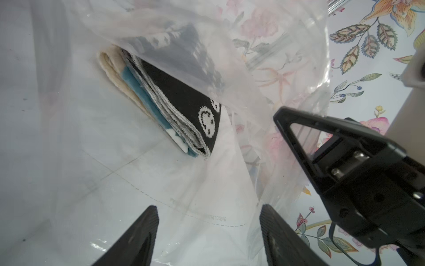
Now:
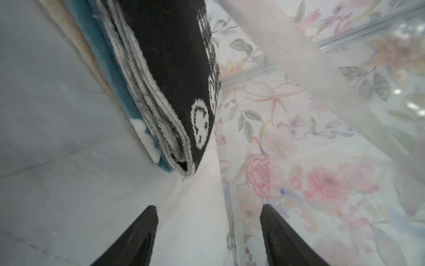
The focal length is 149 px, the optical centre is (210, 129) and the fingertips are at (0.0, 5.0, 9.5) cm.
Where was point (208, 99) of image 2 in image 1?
[210, 103]
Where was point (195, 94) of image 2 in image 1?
[199, 104]
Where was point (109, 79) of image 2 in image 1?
[151, 111]
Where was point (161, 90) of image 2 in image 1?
[178, 110]
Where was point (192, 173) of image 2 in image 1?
[209, 154]
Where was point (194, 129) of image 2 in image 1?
[203, 126]
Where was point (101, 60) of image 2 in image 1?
[146, 103]
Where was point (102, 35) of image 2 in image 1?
[144, 91]
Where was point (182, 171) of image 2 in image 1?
[203, 154]
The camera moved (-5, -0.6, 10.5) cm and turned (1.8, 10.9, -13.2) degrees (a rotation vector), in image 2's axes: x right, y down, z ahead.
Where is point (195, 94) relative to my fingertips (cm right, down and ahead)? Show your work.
Match in image 1: (199, 104)
Lens distortion: small, but non-square pixels can throw off triangulation
Depth ≈ 18.6 cm
Right of the camera ≈ -1.9 cm
Down from the camera ≈ -4.2 cm
From the fingertips = (right, down, depth) - fingertips = (-1.9, -4.2, 18.6) - (0.0, 5.0, 9.5) = (-1.9, -9.2, 9.1) cm
If I closed now, would that point be between the fingertips? no
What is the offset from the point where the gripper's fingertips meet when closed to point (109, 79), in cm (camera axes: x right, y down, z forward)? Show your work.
Match in image 1: (151, 111)
Lens distortion: small, but non-square pixels can throw off triangulation
Depth ≈ 15.4 cm
Right of the camera ≈ -10.5 cm
Down from the camera ≈ -4.9 cm
From the fingertips = (right, down, depth) - fingertips = (-10.5, -4.9, 15.4) - (0.0, 5.0, 9.5) = (-10.5, -9.9, 5.9) cm
If I closed now, would that point be between the fingertips? no
